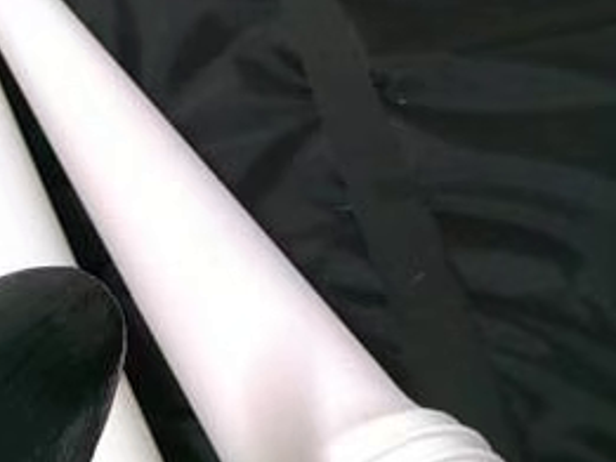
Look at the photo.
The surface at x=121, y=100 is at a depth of 22.9 cm.
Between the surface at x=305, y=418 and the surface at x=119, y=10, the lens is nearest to the surface at x=305, y=418.
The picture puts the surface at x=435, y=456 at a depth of 14.2 cm.
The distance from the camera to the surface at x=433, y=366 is 19.8 cm.
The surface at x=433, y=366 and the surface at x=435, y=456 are 5.7 cm apart.
